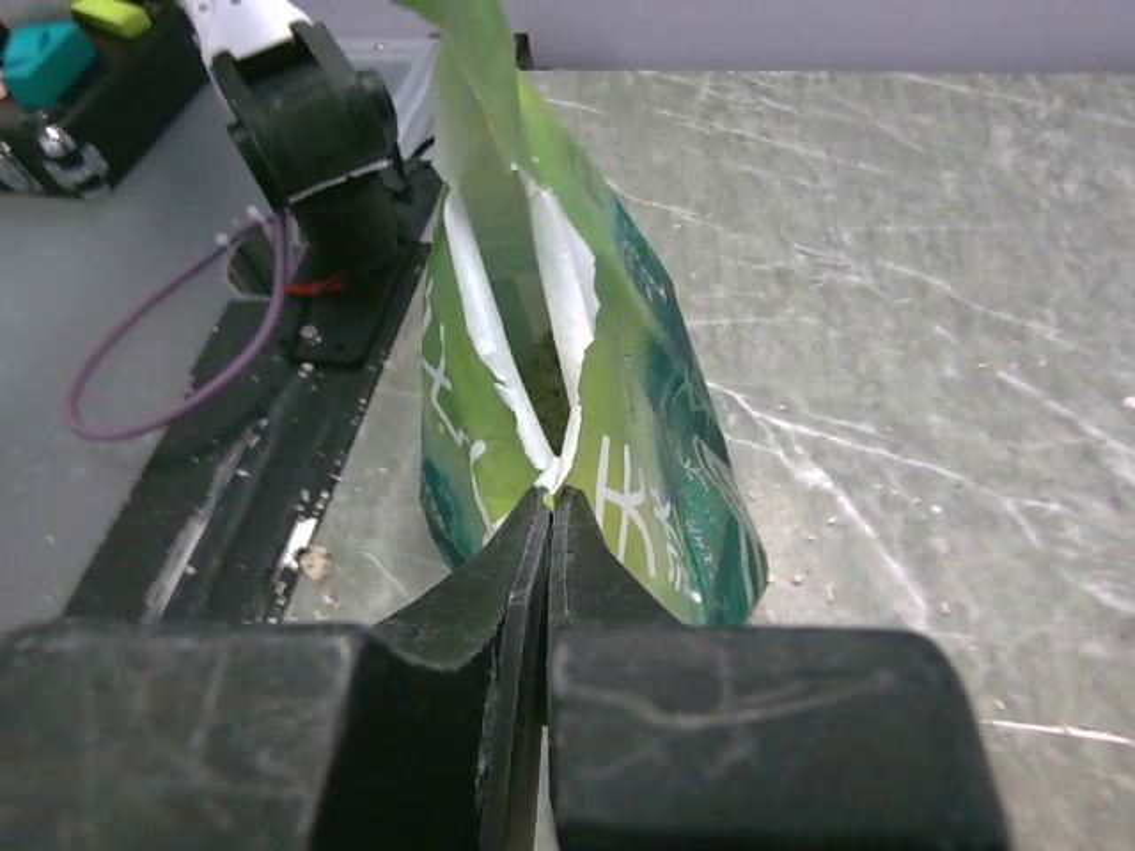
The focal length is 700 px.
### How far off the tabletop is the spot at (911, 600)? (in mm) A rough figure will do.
0 mm

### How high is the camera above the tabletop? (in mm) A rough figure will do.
332 mm

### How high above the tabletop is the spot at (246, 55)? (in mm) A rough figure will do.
151 mm

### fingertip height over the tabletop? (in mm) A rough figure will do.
198 mm

